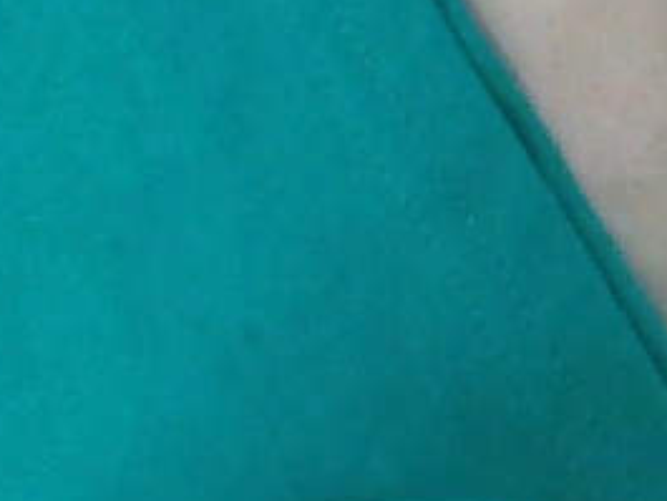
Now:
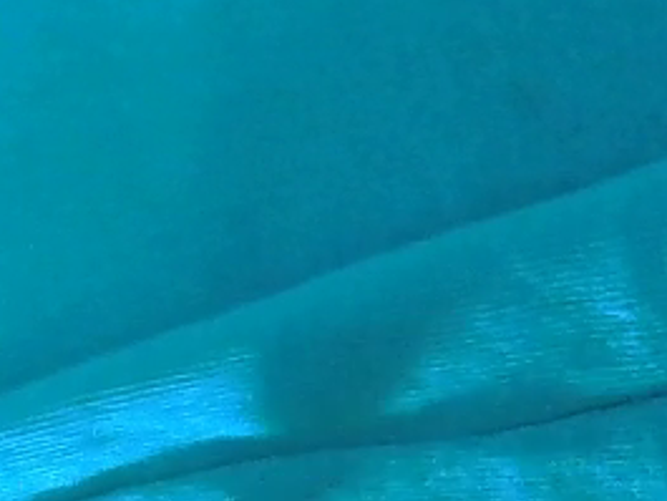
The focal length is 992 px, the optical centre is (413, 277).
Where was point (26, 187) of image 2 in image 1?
out of view
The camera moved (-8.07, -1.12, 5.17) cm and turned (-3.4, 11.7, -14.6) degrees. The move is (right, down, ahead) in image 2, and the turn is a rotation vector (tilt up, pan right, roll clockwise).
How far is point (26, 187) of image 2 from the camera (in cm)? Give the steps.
In image 1: out of view, so can't triangulate
Estimated depth ≈ 9.6 cm
